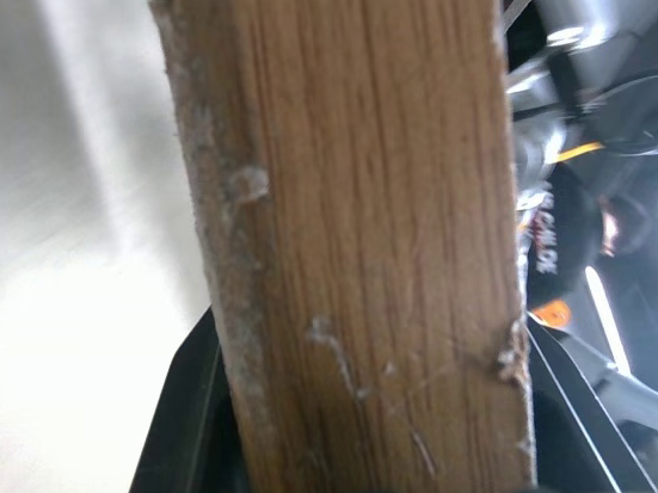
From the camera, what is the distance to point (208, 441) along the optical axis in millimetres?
61

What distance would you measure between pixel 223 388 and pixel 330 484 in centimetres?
1.9

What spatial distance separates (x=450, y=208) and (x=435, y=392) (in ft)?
0.075

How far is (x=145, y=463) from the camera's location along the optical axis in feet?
0.201

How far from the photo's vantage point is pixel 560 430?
0.068 meters

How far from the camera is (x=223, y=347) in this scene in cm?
6.1

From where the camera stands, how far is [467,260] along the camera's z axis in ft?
0.187

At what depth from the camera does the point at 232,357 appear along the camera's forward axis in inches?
2.39

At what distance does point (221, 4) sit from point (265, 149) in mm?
18

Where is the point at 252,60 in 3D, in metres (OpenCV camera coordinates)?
(-0.009, -0.023, 0.056)

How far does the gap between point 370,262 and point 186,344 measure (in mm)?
34

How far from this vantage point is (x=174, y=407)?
65 mm

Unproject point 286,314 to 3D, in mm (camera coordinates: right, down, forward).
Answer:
(-5, 8, 59)

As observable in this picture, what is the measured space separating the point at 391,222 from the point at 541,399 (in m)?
0.037

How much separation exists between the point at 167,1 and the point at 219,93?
1.3cm

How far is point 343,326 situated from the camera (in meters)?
0.058

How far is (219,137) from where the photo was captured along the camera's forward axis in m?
0.058

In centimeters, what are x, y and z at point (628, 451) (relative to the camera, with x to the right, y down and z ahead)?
(4.0, 2.8, 6.5)
